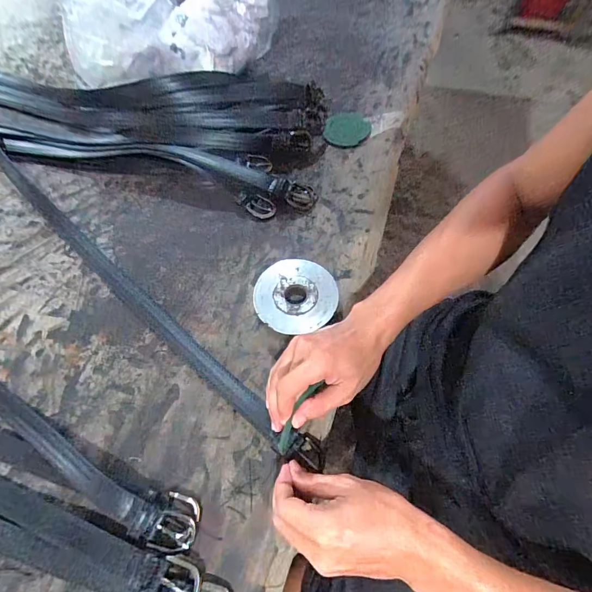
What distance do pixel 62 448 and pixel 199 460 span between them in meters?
0.14

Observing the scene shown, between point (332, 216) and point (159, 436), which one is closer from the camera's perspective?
point (159, 436)

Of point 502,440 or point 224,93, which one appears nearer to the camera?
point 502,440

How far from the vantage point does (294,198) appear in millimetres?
498

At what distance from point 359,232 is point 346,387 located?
0.23 meters

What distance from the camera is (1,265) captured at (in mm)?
472

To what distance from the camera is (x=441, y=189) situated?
1.52m

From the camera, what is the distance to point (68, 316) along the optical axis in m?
0.43

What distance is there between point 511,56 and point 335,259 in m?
2.06

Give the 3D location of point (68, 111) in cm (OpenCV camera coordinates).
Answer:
(-37.3, -30.2, 59.3)

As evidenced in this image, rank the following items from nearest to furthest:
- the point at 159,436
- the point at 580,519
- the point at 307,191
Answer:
the point at 580,519 → the point at 159,436 → the point at 307,191

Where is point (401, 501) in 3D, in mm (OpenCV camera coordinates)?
(83, 162, 285)

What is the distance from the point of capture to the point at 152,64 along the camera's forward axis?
1.752 feet

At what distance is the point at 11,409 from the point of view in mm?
380

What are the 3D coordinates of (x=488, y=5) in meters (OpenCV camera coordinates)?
(1.022, -1.541, 1.915)

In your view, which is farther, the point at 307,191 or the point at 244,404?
the point at 307,191

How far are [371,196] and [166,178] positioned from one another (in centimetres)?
29.8

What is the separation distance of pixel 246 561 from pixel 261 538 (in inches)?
0.79

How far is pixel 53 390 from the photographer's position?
39.0cm

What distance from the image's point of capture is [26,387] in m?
0.39

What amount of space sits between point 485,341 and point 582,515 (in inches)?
5.99

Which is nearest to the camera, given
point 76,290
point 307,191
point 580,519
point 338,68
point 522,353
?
point 580,519

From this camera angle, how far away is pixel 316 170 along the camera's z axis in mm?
536
